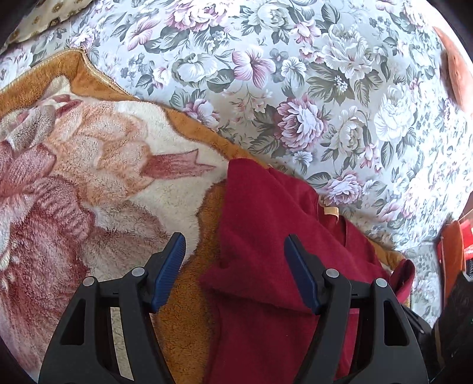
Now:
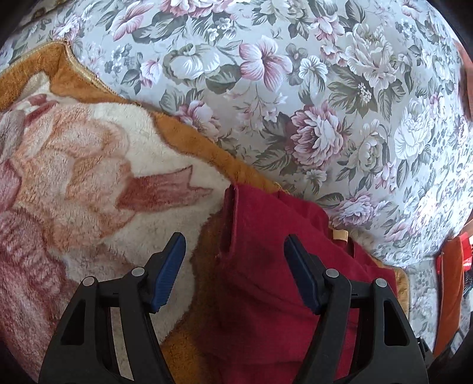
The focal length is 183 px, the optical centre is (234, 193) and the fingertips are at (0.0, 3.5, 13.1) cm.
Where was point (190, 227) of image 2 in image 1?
[196, 191]
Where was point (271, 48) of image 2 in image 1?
[257, 53]
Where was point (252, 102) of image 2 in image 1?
[244, 98]
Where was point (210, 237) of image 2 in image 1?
[213, 200]
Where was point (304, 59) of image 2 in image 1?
[285, 60]
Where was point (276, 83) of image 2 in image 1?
[263, 82]
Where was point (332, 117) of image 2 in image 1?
[312, 106]
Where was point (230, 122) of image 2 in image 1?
[228, 115]
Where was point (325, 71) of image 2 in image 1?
[304, 69]
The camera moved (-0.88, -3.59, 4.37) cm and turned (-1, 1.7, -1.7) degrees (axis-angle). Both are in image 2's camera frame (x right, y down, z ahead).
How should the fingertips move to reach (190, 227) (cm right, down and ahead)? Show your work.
In image 1: (196, 191)
Lens distortion: small
With the camera's turn undone = (196, 191) rotated by (1, -1.7, 1.7) degrees = (190, 187)
Shift in y = 187 - 227 = -40 px
Pixels from centre = 187 - 193 = -6 px
Depth = (focal length * move down - pixels from centre * move ahead) / shift = (183 * (-3.59) - (-6) * 4.37) / (-40) = (-656.97 - (-26.22)) / (-40) = -630.75 / (-40) = 15.8 cm
Right of the camera = (x - centre x) * depth / focal length = (190 - 234) * 15.8 / 183 = -3.8 cm
Down from the camera = (y - centre y) * depth / focal length = (227 - 193) * 15.8 / 183 = 2.9 cm
Offset = (right, down, depth) - fingertips = (-3.8, 2.9, 15.8) - (0.0, 3.5, 13.1) = (-3.8, -0.6, 2.7) cm
Between the fingers? no
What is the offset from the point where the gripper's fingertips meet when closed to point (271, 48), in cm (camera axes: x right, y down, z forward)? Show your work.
In image 1: (257, 53)
Lens distortion: too large to triangulate
Estimated depth: about 15.6 cm
Right of the camera: about 4.2 cm
Down from the camera: about -16.6 cm
Offset = (right, down, depth) - fingertips = (4.2, -16.6, 15.6) - (0.0, 3.5, 13.1) = (4.2, -20.1, 2.5) cm
Between the fingers? no
